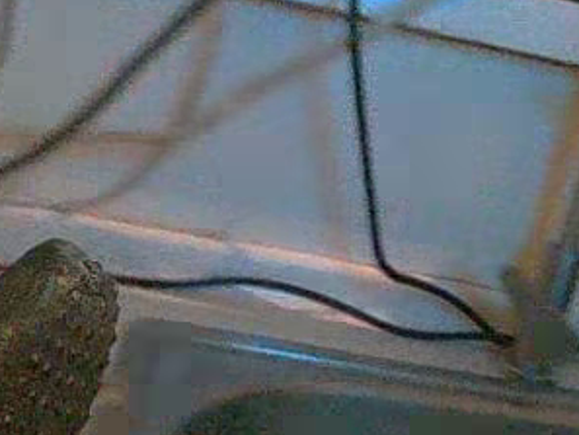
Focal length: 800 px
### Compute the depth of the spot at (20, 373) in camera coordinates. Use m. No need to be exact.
That's 0.08 m.

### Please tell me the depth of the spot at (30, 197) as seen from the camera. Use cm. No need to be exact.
Roughly 52 cm.

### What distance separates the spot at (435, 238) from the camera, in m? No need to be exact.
Roughly 0.53 m.

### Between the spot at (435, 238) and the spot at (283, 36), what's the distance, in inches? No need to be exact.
Close to 7 in.

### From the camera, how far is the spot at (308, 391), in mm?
The camera is 452 mm from the spot at (308, 391).

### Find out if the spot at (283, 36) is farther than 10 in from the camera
yes

